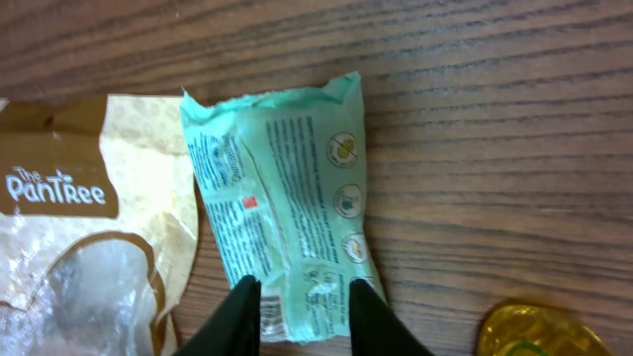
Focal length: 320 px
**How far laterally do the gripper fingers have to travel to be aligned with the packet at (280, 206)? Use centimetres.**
Left 1.4 centimetres.

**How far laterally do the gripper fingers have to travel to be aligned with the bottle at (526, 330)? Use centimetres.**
Right 9.5 centimetres.

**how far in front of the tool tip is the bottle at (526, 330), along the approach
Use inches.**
1.2 inches.

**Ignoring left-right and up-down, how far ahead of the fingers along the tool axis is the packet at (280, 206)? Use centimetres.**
4.2 centimetres.

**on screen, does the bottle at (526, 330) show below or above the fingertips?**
Below.

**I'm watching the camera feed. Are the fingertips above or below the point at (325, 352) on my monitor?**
Above.

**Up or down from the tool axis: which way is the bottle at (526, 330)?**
Down.

